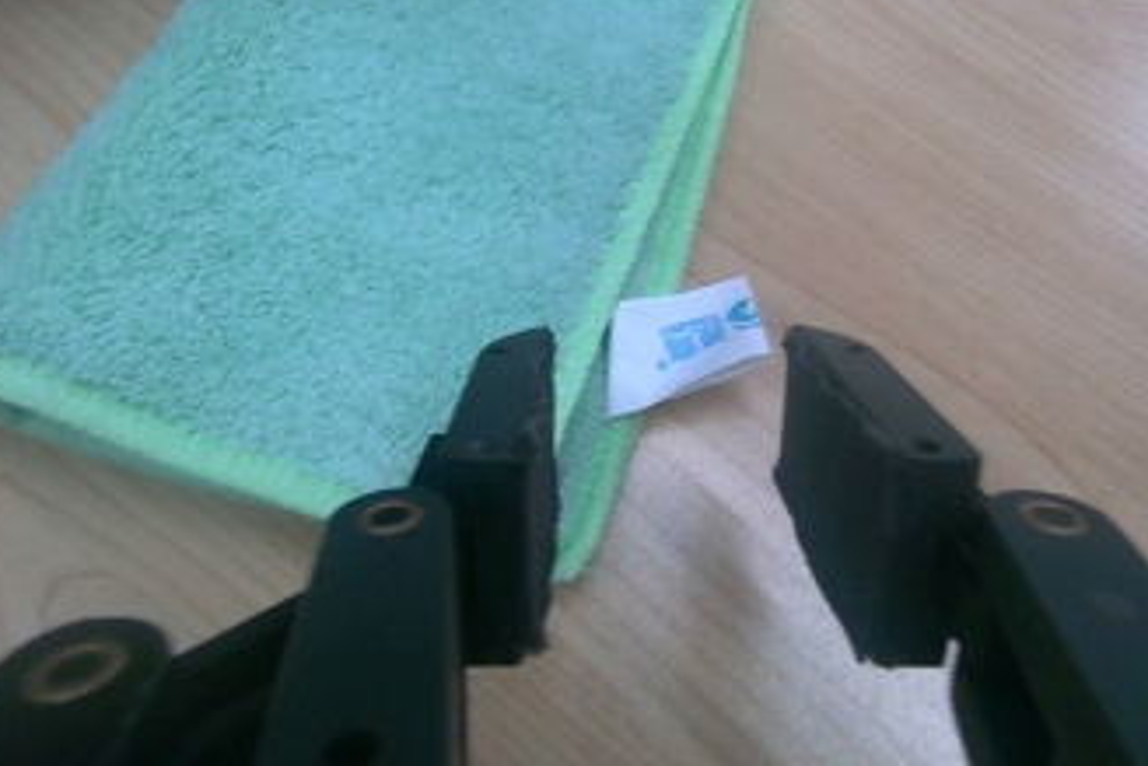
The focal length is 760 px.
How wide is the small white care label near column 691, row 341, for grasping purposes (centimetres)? That'd be about 2.0 centimetres.
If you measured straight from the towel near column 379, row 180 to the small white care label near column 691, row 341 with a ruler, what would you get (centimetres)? About 7.6 centimetres apart.
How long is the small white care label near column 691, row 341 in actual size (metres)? Approximately 0.030 metres.
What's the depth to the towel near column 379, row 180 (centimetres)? It's about 16.5 centimetres away.
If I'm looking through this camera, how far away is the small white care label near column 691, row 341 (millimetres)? 150 millimetres, roughly.
